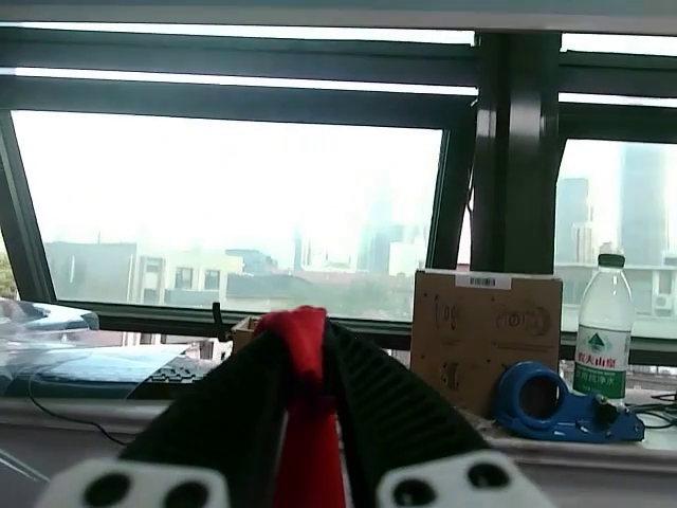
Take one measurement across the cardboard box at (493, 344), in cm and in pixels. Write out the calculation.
Real span ≈ 18.0 cm
Edge pixels: (411, 340), (558, 348)
Apparent span = √((558 - 411)² + (348 - 340)²) = 147 px
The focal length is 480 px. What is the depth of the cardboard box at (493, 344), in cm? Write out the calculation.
Depth = focal length × real span / apparent span = 480 × 18.0 / 147 = 58.8 cm
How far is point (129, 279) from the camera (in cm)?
96.6
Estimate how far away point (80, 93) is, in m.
0.87
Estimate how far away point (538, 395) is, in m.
0.59
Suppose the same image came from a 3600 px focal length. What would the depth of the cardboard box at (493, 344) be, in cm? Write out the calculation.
Depth = focal length × real span / apparent span = 3600 × 18.0 / 147 = 440.8 cm
